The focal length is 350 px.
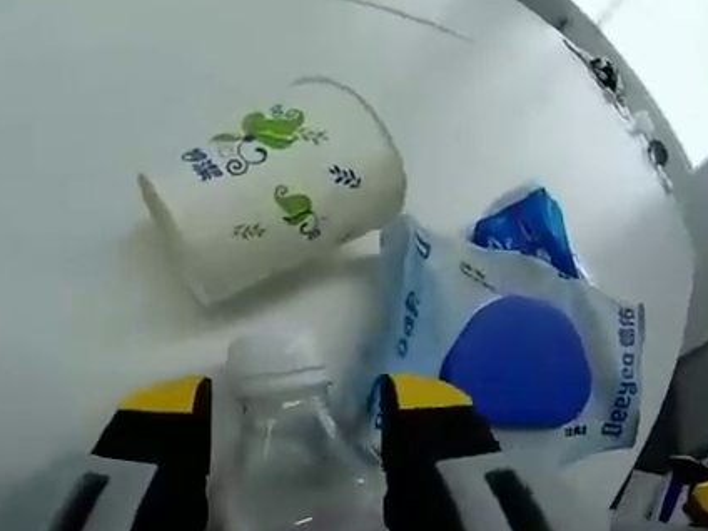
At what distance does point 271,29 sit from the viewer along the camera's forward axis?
228mm

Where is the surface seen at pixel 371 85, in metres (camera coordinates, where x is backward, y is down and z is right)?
(-0.249, -0.138, 0.017)

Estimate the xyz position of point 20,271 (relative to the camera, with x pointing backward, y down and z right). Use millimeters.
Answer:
(-101, 8, -141)

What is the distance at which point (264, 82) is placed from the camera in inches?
7.91

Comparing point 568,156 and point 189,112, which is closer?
point 189,112

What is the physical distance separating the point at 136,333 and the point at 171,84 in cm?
14.6

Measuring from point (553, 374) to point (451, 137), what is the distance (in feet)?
0.640

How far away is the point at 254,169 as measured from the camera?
0.368ft

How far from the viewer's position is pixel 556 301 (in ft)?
0.655

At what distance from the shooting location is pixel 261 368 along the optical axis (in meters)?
0.119

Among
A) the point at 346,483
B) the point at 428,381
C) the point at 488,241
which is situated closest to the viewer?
the point at 428,381

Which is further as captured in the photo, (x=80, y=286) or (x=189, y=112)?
(x=189, y=112)

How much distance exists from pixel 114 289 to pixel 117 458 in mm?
84

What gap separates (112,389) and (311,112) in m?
0.136

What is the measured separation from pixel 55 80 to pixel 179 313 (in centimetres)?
16.5

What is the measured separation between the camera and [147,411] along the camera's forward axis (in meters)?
0.082

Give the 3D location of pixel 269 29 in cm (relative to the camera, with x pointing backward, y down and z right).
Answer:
(-22.7, -18.6, -6.1)

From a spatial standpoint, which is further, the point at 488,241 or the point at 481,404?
the point at 488,241

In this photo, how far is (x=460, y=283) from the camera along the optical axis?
187 mm

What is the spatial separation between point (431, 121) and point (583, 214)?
0.780 ft

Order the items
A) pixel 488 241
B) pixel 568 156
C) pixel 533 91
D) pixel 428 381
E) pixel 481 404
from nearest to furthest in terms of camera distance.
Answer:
pixel 428 381, pixel 481 404, pixel 488 241, pixel 568 156, pixel 533 91

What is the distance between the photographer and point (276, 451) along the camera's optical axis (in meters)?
0.125

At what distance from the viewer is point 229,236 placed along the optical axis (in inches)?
4.37
